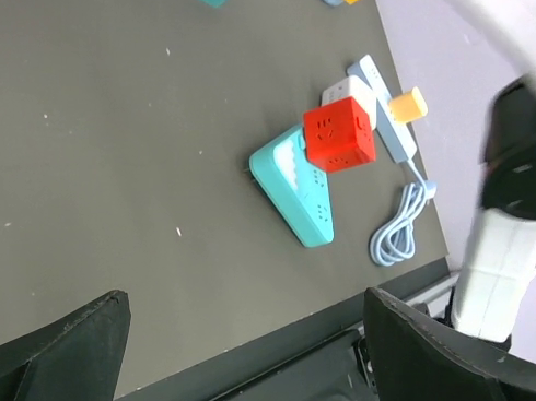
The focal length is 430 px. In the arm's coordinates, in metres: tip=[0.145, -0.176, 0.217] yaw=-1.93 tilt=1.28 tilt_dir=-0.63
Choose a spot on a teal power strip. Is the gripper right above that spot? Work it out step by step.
Teal power strip: at (295, 186)
Going straight down, the gripper lands at: (53, 340)
Error right in the image: about 0.208 m
Error up in the image: about 0.166 m
Image right, in the arm's axes = (cos(yaw), sin(yaw)) = (cos(-1.93), sin(-1.93)) = (-0.352, -0.936)
Image up, in the arm's axes = (-sin(yaw), cos(yaw)) = (0.936, -0.352)
Move = error right * image right + error up * image up = 0.208 * (-0.352, -0.936) + 0.166 * (0.936, -0.352) = (0.082, -0.253) m
New position = tip + move = (0.145, -0.176) + (0.082, -0.253) = (0.227, -0.429) m
Length of the move = sqrt(0.082^2 + (-0.253)^2) = 0.266 m
Lined up (within 0.02 m)? 0.266 >= 0.02, so no
